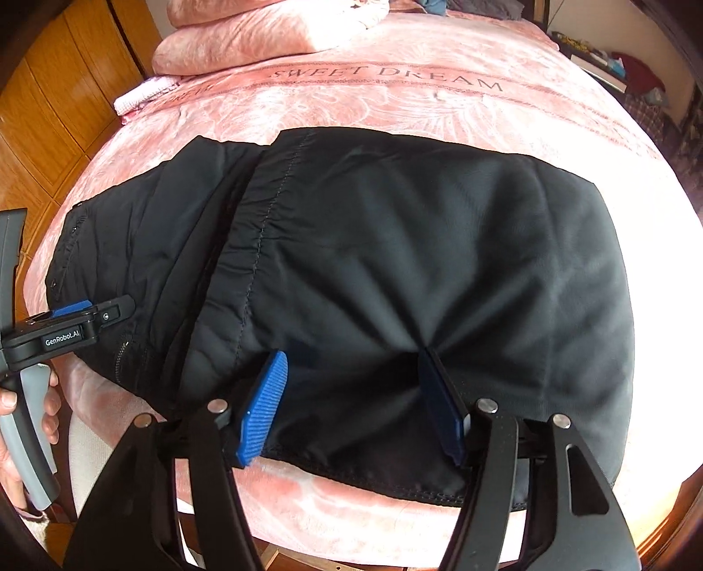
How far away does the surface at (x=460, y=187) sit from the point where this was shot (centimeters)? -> 13.5
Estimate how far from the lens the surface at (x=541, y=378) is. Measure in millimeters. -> 100
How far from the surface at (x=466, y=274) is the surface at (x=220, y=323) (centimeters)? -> 12.9
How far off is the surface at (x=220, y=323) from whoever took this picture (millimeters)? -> 129
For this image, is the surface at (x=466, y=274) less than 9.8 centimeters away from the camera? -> no
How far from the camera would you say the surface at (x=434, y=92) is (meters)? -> 0.282
